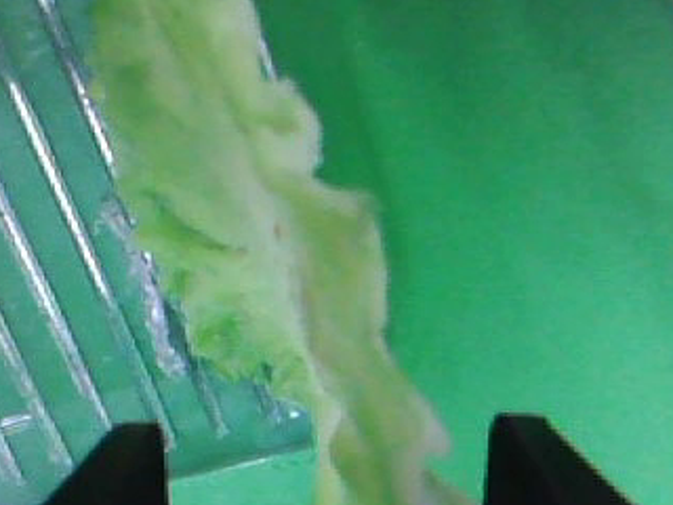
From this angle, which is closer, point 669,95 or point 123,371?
point 669,95

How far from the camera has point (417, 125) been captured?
0.18 m

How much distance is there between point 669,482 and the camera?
216 mm

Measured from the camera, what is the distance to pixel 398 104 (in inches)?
7.15

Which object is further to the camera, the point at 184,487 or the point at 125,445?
the point at 184,487

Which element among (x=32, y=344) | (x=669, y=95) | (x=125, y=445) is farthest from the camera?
(x=32, y=344)

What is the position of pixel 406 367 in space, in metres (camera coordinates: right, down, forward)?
(0.014, 0.023, 0.206)

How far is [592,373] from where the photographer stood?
20.5 cm

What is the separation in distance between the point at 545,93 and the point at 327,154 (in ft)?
0.13

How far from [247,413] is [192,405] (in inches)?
0.43

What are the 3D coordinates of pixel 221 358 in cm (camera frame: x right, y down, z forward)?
(-2.2, 2.1, 20.1)

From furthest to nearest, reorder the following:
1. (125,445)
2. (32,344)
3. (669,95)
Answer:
(32,344) → (669,95) → (125,445)

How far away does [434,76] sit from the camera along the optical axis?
0.589ft

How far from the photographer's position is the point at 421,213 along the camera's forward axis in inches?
7.52

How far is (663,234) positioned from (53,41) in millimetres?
114

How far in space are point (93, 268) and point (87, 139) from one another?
0.03 m

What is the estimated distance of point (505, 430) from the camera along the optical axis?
4.48 inches

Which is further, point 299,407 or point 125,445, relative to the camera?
point 299,407

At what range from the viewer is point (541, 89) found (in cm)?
18.0

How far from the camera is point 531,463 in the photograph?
10.4 cm

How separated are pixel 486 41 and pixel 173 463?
106 millimetres

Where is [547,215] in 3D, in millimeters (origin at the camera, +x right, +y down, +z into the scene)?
(39, -7, 191)
